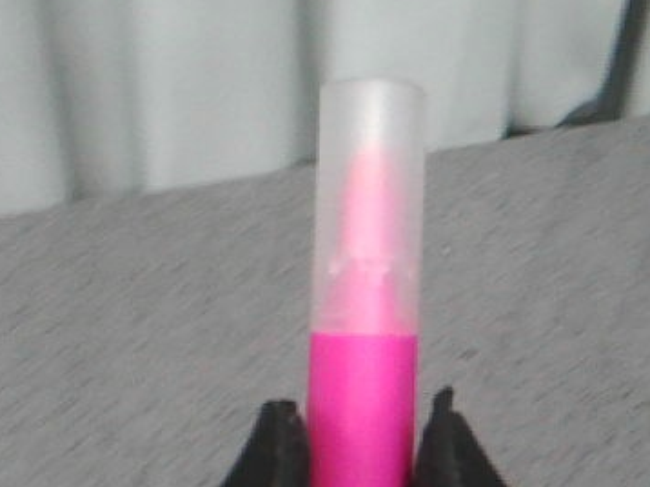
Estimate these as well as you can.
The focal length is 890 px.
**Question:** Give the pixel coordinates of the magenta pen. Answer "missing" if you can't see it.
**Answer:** (362, 422)

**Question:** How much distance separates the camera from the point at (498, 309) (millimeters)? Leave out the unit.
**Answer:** 480

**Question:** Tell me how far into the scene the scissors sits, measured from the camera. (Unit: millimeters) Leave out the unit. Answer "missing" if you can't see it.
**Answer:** missing

